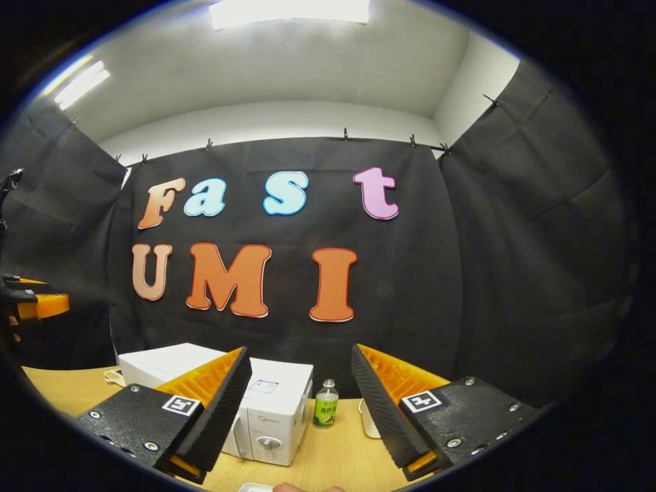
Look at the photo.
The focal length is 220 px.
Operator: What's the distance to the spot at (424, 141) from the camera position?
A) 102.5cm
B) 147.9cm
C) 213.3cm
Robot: A
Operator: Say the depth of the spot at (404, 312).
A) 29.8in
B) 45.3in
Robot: A
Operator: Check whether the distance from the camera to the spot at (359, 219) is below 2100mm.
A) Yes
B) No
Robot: A
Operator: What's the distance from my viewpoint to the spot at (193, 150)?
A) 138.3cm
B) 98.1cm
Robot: B
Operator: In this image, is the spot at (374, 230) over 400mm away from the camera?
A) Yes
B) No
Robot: A
